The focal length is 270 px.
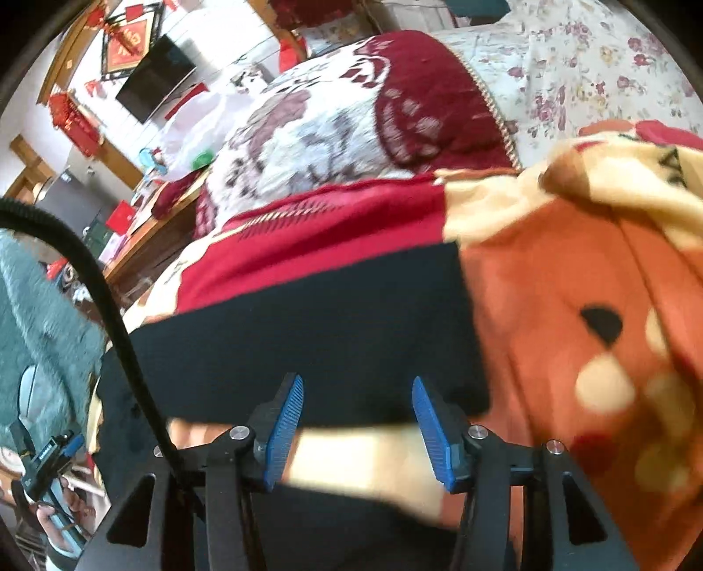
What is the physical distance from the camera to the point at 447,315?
0.147m

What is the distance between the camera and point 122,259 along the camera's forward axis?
2.699 ft

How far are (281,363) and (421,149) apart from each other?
265 mm

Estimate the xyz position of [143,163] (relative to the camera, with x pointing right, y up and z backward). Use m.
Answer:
(-1.806, 1.284, -1.543)

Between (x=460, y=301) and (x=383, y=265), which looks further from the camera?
(x=383, y=265)

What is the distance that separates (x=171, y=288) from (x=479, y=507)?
39.8cm

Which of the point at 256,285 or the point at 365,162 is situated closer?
the point at 256,285

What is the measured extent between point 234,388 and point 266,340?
4.6 cm

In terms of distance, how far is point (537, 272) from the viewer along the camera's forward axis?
15.1cm

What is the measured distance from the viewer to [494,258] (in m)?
0.173

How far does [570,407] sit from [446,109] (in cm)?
30.3

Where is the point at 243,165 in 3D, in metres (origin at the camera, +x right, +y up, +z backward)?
(-0.165, 0.220, -0.341)

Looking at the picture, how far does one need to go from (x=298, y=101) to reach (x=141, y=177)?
8.673 feet

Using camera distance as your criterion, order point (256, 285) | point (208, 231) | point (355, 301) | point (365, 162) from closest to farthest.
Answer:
1. point (355, 301)
2. point (256, 285)
3. point (365, 162)
4. point (208, 231)

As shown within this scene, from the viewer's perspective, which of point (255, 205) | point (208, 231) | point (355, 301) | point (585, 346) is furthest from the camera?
point (208, 231)

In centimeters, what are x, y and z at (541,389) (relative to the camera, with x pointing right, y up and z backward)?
(10.7, -4.4, -12.3)

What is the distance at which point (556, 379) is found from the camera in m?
0.116

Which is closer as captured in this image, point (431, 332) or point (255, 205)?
point (431, 332)

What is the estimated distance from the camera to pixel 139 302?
0.409 meters

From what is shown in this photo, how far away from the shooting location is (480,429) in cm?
7.5

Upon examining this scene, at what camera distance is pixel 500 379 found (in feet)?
0.455

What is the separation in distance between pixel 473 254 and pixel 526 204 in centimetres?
5.7

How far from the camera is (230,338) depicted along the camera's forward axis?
0.202m
